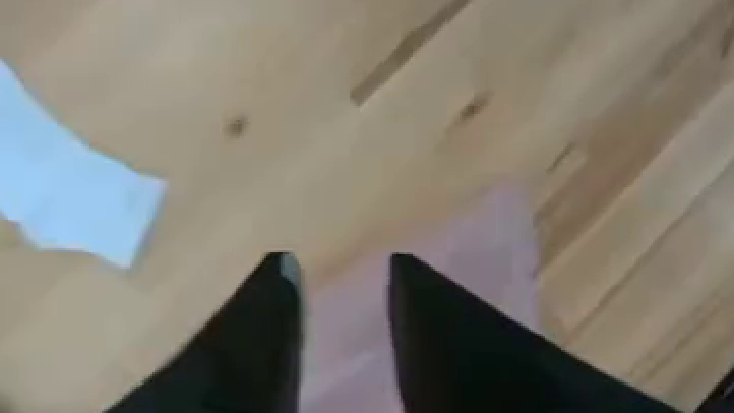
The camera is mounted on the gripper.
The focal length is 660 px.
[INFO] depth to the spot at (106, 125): 12.8in
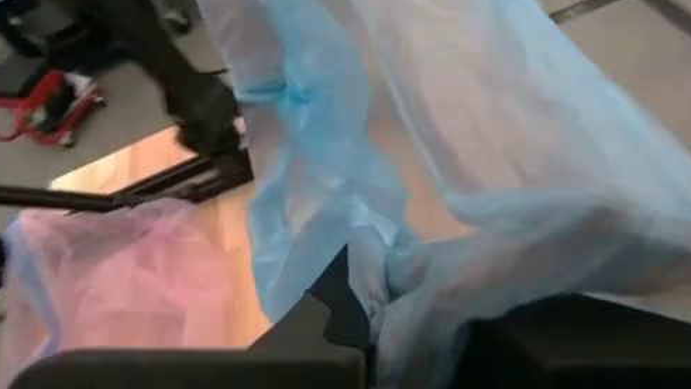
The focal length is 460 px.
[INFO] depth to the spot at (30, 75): 75.5in
